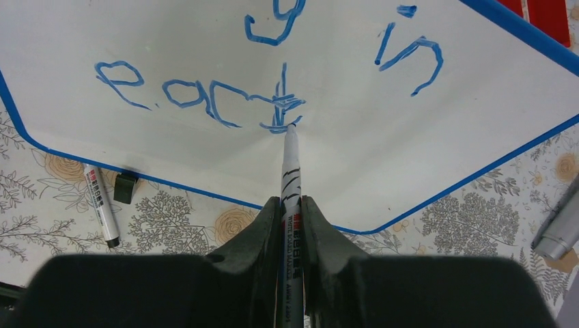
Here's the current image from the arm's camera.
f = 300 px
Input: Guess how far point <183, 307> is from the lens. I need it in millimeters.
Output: Estimated at 31 mm.
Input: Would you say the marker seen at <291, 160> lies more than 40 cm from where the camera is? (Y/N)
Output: N
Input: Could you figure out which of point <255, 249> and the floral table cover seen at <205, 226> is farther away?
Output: The floral table cover seen at <205, 226> sits farther back.
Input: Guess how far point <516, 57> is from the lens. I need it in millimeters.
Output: I'd say 133 mm.
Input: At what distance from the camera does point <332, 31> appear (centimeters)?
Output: 12.9 cm.
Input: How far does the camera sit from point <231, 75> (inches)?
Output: It's 5.9 in away.
